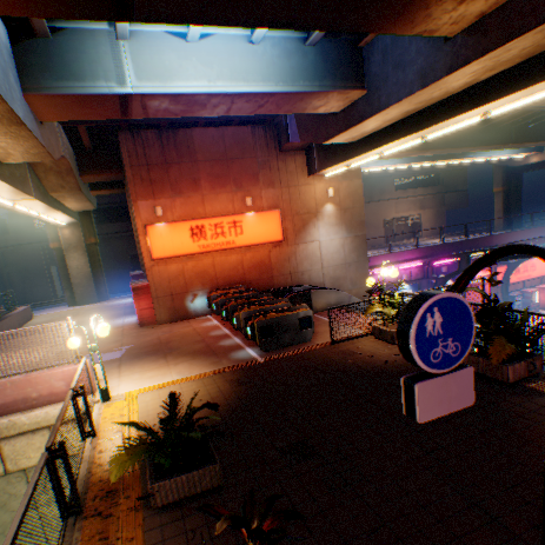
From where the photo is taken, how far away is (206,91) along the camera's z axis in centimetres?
1100

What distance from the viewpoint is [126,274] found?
40917 millimetres

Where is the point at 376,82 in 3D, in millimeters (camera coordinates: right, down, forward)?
(3182, -5730, 12212)

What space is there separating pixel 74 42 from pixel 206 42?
329 cm

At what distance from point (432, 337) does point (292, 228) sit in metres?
18.1

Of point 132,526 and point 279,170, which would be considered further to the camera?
point 279,170

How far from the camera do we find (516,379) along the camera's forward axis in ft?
24.8

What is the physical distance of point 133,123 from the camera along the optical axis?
1755 cm

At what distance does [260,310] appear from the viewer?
13.5 meters

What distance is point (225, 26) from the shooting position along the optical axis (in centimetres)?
776

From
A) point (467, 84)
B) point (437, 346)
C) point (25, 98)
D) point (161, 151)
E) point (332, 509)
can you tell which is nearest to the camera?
point (437, 346)

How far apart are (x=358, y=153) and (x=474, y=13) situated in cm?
748

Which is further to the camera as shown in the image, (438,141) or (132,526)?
(438,141)

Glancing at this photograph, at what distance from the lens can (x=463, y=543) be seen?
4.00 m

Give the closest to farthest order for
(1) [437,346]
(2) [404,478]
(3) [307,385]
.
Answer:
(1) [437,346] < (2) [404,478] < (3) [307,385]

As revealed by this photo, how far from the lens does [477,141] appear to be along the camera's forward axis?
95.1 ft

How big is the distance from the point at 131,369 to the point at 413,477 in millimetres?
9463

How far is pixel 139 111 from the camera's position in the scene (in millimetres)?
11655

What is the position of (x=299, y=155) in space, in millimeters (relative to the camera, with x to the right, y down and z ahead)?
(1415, -5941, 20327)

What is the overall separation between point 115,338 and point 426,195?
4918 centimetres

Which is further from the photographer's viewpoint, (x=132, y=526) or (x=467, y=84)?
(x=467, y=84)

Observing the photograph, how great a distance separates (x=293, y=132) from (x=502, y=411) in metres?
14.8

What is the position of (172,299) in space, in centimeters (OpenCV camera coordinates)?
(-489, 140, 1840)
